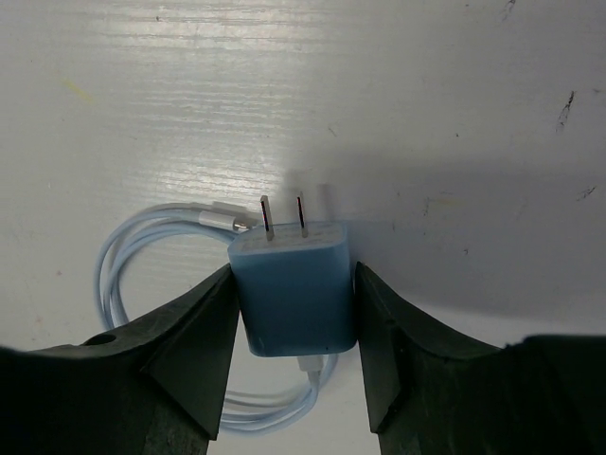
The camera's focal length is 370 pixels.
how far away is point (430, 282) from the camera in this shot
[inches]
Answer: 5.8 inches
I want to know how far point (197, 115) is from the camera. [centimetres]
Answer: 13.6 centimetres
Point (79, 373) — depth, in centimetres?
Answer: 4.7 centimetres
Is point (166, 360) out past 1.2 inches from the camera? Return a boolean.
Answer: true
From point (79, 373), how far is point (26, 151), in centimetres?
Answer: 15.3 centimetres
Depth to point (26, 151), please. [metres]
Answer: 0.158 metres
